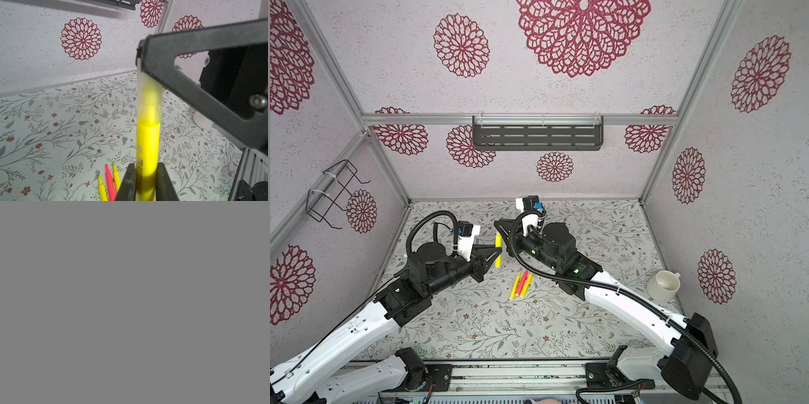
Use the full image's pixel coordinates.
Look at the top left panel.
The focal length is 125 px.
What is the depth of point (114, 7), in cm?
54.5
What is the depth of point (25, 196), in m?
0.281
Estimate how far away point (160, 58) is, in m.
0.062
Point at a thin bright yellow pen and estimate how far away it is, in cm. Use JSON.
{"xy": [147, 143], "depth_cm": 7.7}
